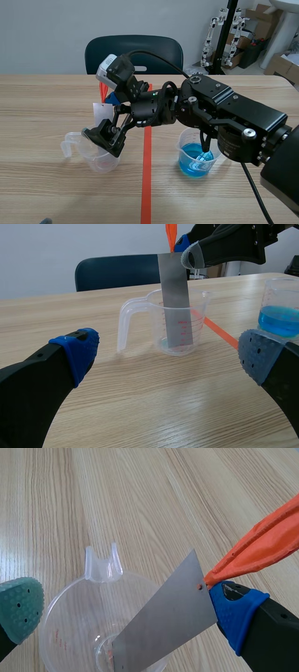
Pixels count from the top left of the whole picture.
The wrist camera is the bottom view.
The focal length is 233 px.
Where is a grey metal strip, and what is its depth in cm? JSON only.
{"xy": [162, 619], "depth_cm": 15.3}
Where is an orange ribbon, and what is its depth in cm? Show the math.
Pixel: (275, 537)
Opposite edges: (254, 526), (278, 560)
Span in pixels = √((278 − 254)² + (560 − 526)²) = 42 px
True span ≈ 1.7 cm
Depth = focal length × true span ÷ span in pixels = 233 × 1.7 ÷ 42 = 9.4 cm
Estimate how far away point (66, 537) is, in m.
0.310
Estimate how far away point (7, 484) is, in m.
0.361
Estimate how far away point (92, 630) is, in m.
0.248
